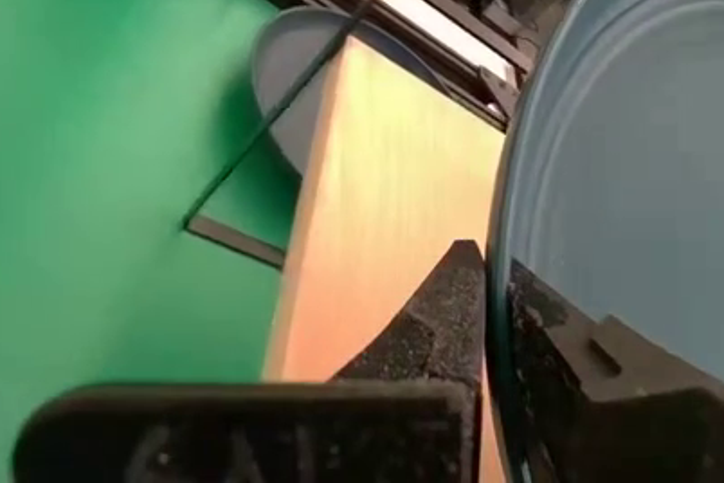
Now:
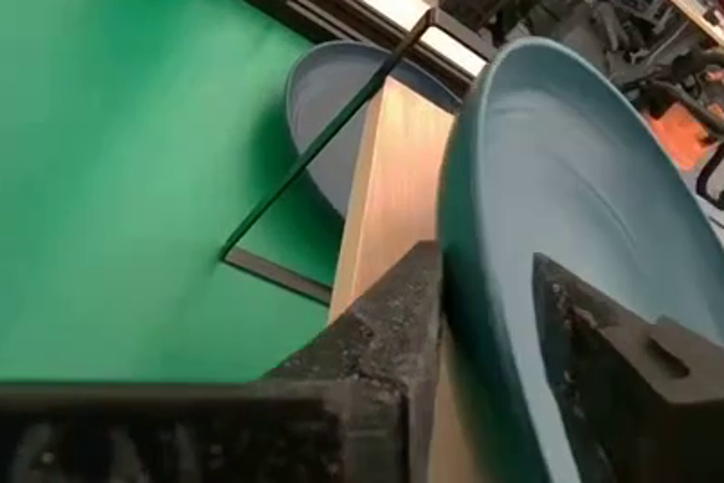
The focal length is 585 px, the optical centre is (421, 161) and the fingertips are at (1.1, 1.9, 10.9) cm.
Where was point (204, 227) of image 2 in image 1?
[169, 193]
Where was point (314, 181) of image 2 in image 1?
[279, 144]
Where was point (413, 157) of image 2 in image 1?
[374, 117]
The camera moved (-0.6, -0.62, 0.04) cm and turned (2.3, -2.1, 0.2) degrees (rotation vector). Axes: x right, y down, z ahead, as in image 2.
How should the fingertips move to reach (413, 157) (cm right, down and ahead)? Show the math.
Match in image 1: (374, 117)
Lens distortion: small
Corrected for the turn = (374, 117) rotated by (-2.3, 2.1, -0.2) degrees = (395, 141)
Shift in x = 395 - 413 = -18 px
Pixels from centre = 395 - 421 = -26 px
Depth = (focal length · move right - pixels from centre · move ahead) / shift = (585 · (-0.6) - (-26) · 0.04) / (-18) = (-351 - (-1.04)) / (-18) = -349.96 / (-18) = 19.4 cm
Right of the camera = (x - centre x) · depth / focal length = (413 - 421) · 19.4 / 585 = -0.3 cm
Down from the camera = (y - centre y) · depth / focal length = (157 - 161) · 19.4 / 585 = -0.1 cm
From the fingertips = (right, down, depth) - fingertips = (-0.3, -0.1, 19.4) - (1.1, 1.9, 10.9) = (-1.4, -2.0, 8.5) cm
Is that point where the fingertips would close? no
